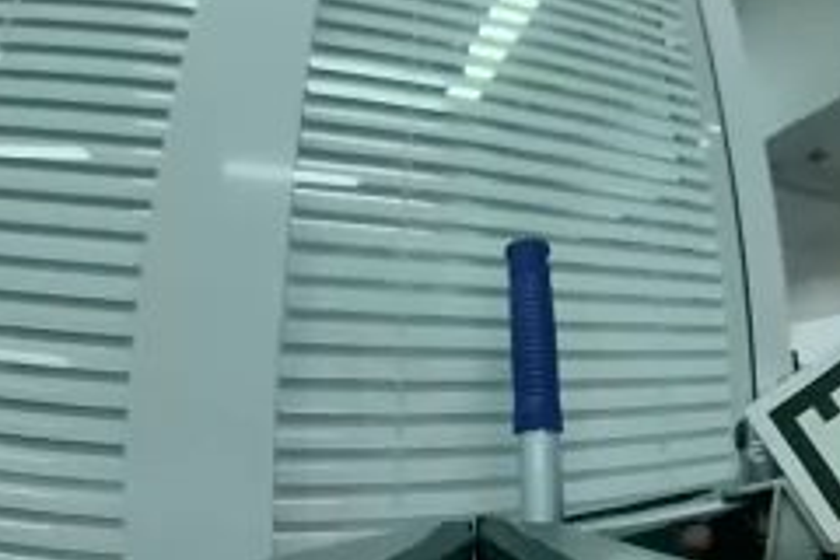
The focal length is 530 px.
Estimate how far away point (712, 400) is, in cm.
44.1
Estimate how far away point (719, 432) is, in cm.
43.6
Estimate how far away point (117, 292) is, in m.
0.314
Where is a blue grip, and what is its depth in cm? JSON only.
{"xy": [537, 411], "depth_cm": 30.7}
